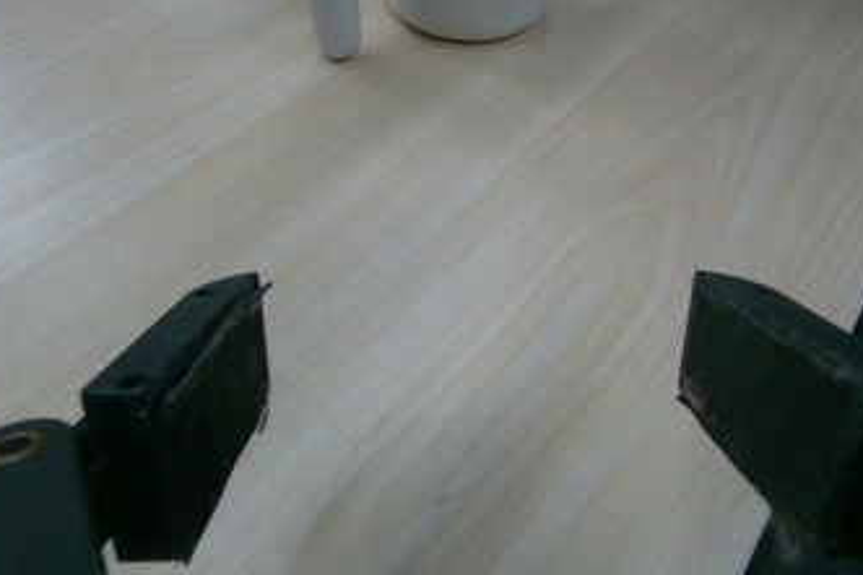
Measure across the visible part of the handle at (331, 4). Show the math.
Physical size ≈ 1.6 cm
Edge pixels: (314, 6), (358, 2)
Apparent size = √((358 - 314)² + (6 - 2)²) = 44 px
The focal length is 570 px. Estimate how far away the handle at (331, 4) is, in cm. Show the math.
Distance from the camera = focal length × physical size / apparent size = 570 × 1.6 / 44 = 20.7 cm
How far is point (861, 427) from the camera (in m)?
0.062
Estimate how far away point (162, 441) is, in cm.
6.5
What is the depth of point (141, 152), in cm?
19.0
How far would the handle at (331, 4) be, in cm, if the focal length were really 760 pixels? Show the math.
Distance from the camera = focal length × physical size / apparent size = 760 × 1.6 / 44 = 27.6 cm
